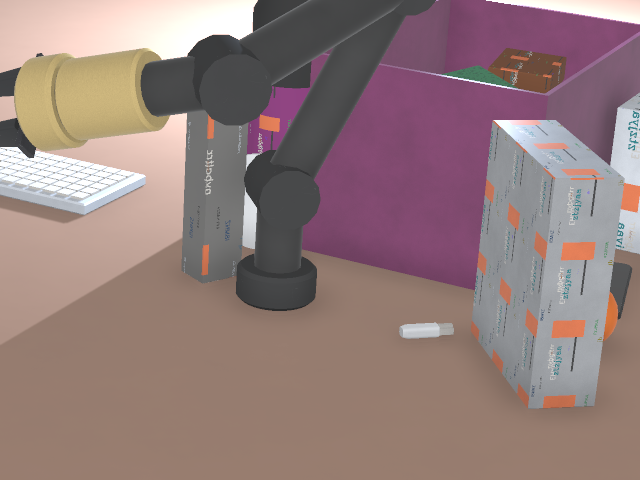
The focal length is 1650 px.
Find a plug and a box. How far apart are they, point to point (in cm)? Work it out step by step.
Plug: pixel (425, 330), depth ≈ 159.1 cm
Box: pixel (213, 198), depth ≈ 166.3 cm
Difference in the image plane ≈ 24.6 cm
Depth difference = 166.3 - 159.1 = 7.2 cm
Straight-line distance = √(difference in the image plane² + depth difference²) = √(24.6² + 7.2²) = 25.6 cm
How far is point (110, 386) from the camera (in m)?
1.455
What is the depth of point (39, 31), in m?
2.636
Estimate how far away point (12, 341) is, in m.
1.531
